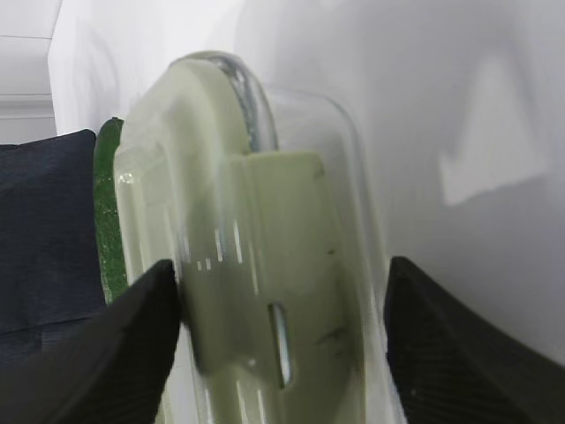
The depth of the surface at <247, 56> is 0.190 m.
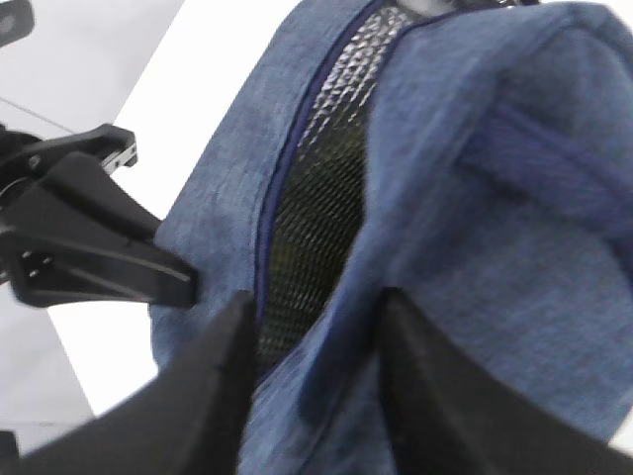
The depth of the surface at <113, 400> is 0.502 m.
